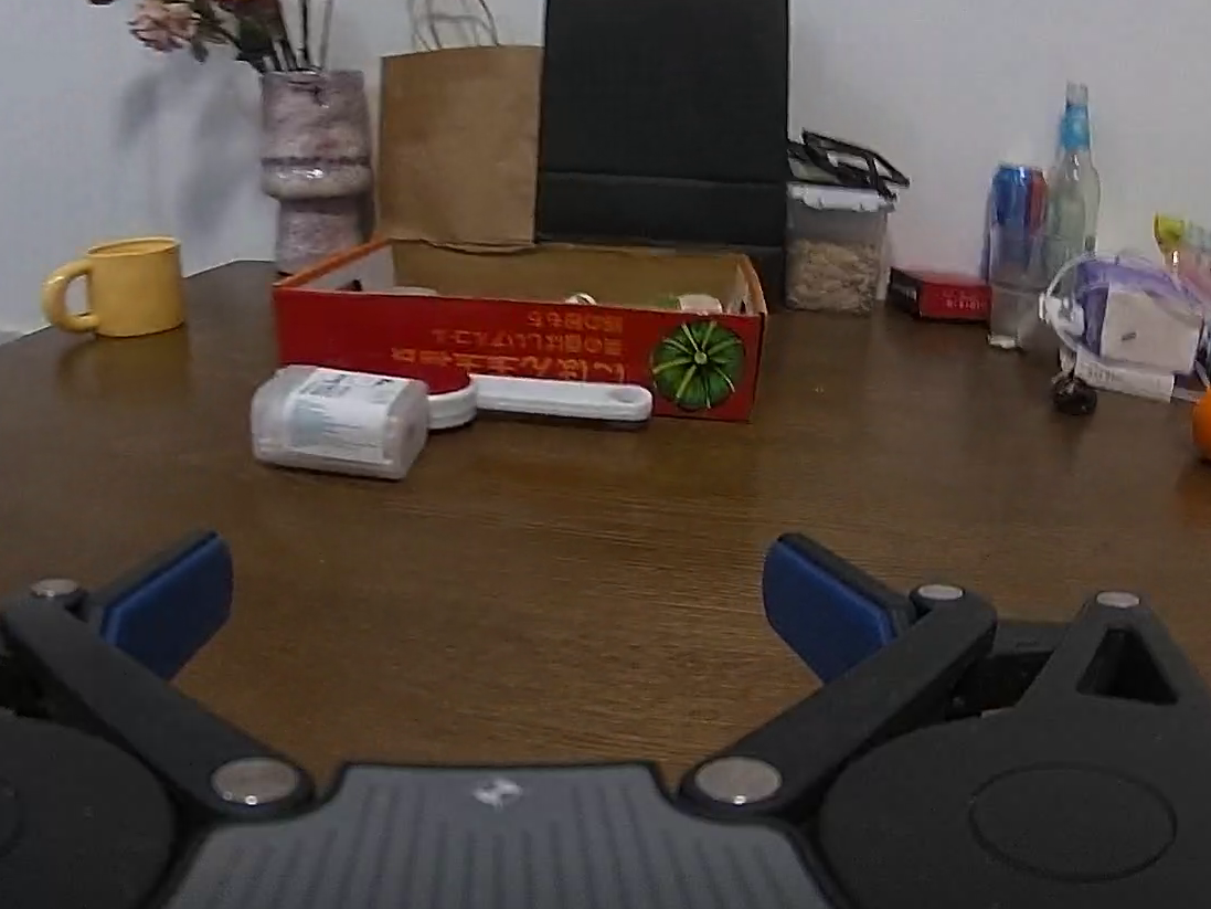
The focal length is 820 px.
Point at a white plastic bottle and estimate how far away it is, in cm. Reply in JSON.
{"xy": [340, 422], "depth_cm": 41.6}
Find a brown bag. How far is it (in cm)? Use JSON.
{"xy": [461, 145], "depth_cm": 89.5}
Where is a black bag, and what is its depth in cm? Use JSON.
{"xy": [666, 112], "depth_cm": 78.2}
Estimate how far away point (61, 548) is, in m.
0.341
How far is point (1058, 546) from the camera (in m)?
0.333
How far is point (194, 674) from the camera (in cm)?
26.7
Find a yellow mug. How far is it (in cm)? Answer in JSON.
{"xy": [121, 286], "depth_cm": 68.2}
